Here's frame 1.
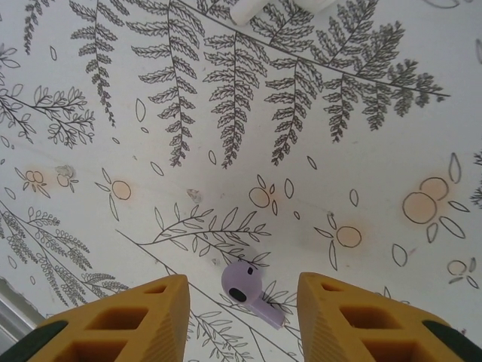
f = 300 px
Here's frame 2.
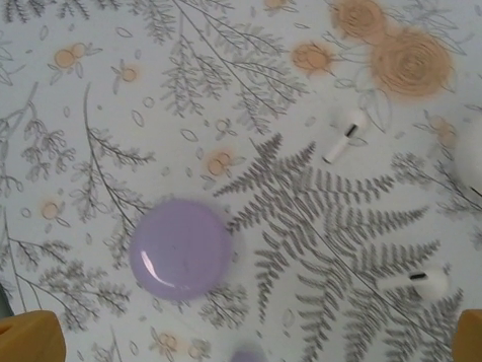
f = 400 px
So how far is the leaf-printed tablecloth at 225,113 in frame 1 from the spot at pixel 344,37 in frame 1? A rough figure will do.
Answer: 44 mm
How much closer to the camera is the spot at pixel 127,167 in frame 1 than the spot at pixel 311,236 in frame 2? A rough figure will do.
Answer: 88 mm
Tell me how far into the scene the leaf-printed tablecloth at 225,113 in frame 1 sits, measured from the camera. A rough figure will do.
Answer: 102 mm
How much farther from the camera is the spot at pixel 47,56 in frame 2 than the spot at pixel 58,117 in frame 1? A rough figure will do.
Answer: 130 mm
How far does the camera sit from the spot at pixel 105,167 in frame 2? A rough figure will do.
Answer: 226 mm
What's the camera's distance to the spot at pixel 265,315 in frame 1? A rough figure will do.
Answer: 118 mm
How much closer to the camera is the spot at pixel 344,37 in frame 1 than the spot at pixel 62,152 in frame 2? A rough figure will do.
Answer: 142 mm
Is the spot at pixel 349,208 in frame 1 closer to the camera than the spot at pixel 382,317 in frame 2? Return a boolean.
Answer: true
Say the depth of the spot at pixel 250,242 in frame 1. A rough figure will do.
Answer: 113 mm
